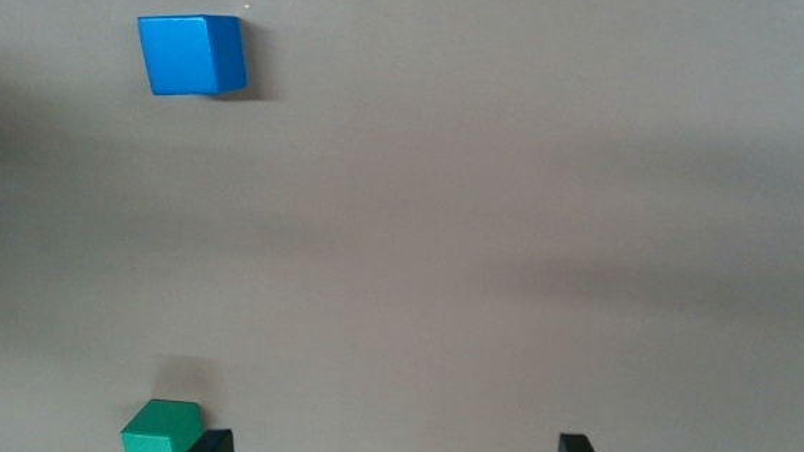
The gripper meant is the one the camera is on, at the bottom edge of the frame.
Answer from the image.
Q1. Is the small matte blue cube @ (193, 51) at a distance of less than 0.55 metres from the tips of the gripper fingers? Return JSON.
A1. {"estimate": true}

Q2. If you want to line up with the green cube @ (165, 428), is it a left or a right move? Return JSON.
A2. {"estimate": "left"}

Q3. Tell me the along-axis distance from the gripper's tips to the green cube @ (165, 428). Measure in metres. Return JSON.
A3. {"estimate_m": 0.323}

